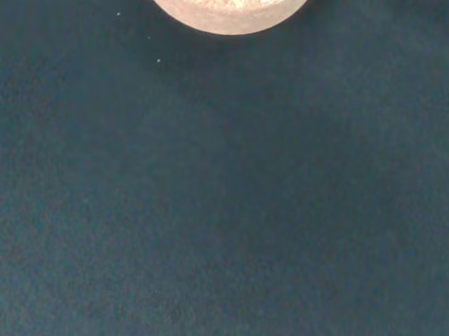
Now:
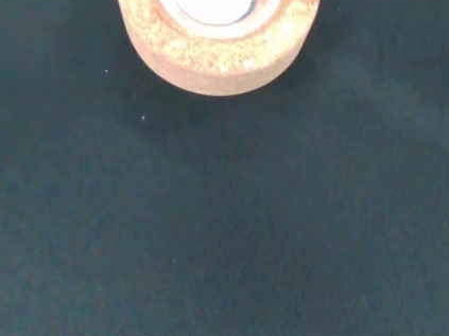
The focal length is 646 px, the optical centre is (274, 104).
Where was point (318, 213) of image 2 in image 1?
[343, 150]
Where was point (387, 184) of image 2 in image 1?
[413, 119]
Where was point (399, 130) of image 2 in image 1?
[423, 63]
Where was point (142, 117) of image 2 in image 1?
[158, 58]
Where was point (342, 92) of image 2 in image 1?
[362, 26]
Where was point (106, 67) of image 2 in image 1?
[117, 9]
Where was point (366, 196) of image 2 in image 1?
[391, 131]
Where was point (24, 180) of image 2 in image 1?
[41, 128]
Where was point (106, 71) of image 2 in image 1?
[117, 13]
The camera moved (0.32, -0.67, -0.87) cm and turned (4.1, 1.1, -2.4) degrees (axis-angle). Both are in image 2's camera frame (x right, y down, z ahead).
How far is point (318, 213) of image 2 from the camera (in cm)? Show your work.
In image 1: (343, 150)
Lens distortion: small
Corrected for the turn = (343, 150) rotated by (-4.1, -1.1, 2.4) degrees = (328, 199)
Parallax in y = 199 - 213 = -14 px
Pixels from centre = 199 - 104 = 95 px
Depth = (focal length × move down - pixels from centre × move ahead) / parallax = (646 × (-0.67) - 95 × (-0.87)) / (-14) = (-432.82 - (-82.65)) / (-14) = -350.17 / (-14) = 25.0 cm
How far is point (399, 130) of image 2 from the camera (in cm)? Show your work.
In image 1: (423, 63)
Lens distortion: small
Corrected for the turn = (423, 63) rotated by (-4.1, -1.1, 2.4) degrees = (410, 115)
Parallax in y = 115 - 130 = -15 px
Pixels from centre = 115 - 104 = 11 px
Depth = (focal length × move down - pixels from centre × move ahead) / parallax = (646 × (-0.67) - 11 × (-0.87)) / (-15) = (-432.82 - (-9.57)) / (-15) = -423.25 / (-15) = 28.2 cm
